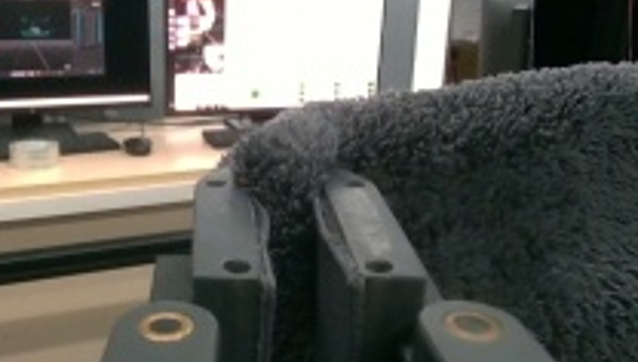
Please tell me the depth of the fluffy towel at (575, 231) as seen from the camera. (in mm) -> 163 mm
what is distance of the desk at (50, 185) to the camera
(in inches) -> 48.2 in
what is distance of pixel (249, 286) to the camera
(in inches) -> 3.2 in
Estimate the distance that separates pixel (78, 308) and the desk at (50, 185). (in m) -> 0.278 m
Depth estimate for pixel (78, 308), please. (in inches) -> 52.3 in
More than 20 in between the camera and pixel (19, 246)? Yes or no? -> yes
